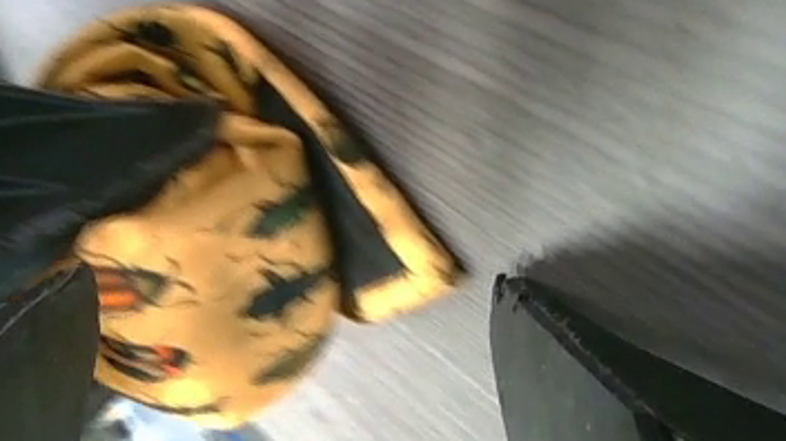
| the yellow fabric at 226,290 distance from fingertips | 0.028 m |
